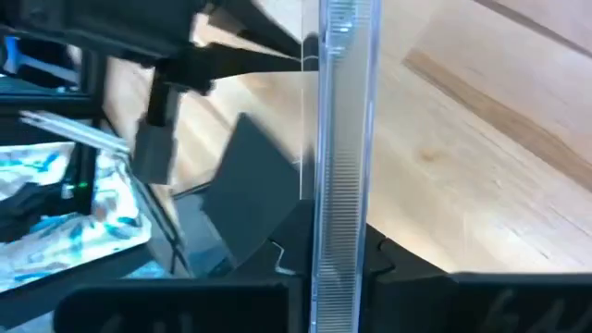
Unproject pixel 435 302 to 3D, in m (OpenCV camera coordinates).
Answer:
(0.019, 0.018, 0.041)

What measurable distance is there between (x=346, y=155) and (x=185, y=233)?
1.209 ft

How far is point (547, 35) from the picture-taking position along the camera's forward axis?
5.44 inches

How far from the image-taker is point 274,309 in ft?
0.113

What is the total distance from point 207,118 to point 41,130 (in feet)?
1.111

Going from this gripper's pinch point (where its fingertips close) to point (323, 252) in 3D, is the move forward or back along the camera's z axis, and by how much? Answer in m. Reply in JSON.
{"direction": "back", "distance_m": 0.042}

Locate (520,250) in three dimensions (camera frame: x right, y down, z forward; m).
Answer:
(0.119, 0.044, 0.158)

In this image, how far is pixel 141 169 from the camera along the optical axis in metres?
0.184

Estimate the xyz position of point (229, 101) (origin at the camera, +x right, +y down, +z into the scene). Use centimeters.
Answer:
(-6.4, -6.5, 29.6)

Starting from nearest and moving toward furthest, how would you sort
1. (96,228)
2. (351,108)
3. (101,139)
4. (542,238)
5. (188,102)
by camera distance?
(351,108) → (542,238) → (188,102) → (101,139) → (96,228)

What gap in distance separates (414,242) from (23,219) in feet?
2.275

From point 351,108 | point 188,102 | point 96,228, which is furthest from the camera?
point 96,228

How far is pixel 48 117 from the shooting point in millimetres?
450

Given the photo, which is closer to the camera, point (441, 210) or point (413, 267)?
point (413, 267)

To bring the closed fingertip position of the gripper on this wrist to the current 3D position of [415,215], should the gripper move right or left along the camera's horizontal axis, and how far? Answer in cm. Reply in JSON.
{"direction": "right", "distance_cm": 6.6}

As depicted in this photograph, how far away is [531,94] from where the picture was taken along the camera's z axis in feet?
0.476

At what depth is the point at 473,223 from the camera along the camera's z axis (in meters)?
0.171

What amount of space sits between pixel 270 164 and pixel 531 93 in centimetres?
18.6

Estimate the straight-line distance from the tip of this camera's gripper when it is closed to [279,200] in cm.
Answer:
15.7

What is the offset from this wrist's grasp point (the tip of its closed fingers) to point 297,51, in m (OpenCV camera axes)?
(-0.010, -0.083, 0.059)

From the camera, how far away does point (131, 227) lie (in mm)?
2559

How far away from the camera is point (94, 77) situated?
473 mm

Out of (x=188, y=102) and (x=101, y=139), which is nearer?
(x=188, y=102)

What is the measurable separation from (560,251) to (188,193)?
0.344 metres

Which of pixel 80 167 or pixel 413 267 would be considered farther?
pixel 80 167

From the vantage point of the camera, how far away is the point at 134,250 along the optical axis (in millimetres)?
2505

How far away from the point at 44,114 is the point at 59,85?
6.2 centimetres
